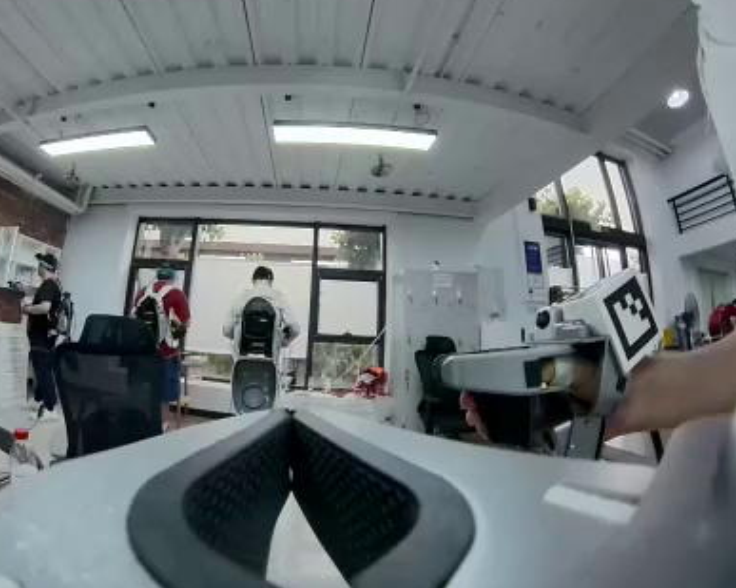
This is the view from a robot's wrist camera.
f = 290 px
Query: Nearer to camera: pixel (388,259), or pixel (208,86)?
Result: pixel (208,86)
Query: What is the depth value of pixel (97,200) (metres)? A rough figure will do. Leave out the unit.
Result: 2.7
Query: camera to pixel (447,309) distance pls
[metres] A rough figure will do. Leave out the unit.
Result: 3.2
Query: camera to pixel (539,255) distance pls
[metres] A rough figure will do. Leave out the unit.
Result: 4.2
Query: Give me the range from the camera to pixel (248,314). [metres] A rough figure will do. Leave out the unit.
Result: 1.7
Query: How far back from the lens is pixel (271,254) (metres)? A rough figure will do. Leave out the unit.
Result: 3.6
